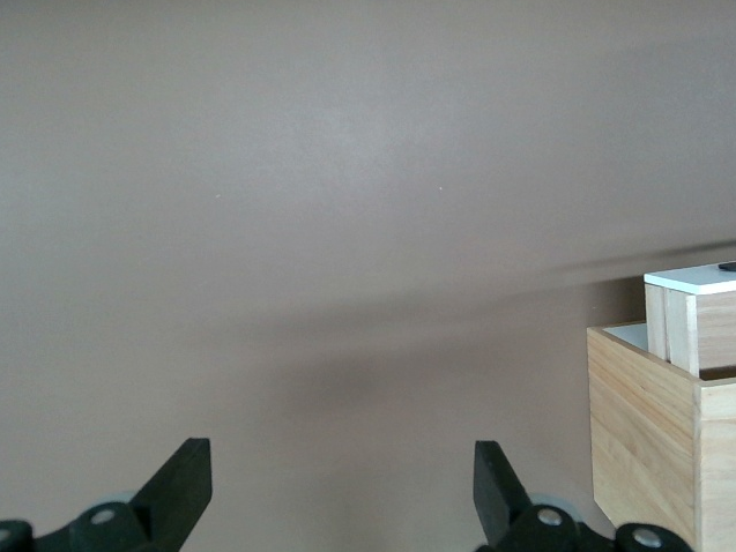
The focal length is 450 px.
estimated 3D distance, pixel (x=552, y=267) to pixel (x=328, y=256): 28.8 cm
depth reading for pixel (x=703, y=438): 39.0 cm
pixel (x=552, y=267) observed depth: 57.3 cm
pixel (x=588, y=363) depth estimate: 59.2 cm
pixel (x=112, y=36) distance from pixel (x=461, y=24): 40.7 cm
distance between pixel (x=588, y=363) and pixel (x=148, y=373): 58.7 cm
